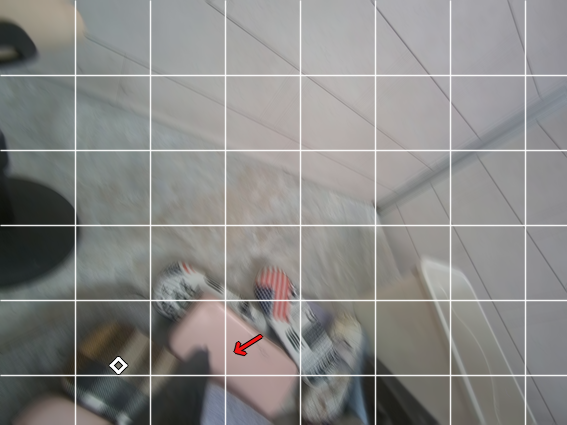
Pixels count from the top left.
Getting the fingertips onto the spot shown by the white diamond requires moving 14.4 centimeters left, 11.1 centimeters down and 7.0 centimeters forward.
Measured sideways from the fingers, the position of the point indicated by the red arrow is 5.9 centimeters left.
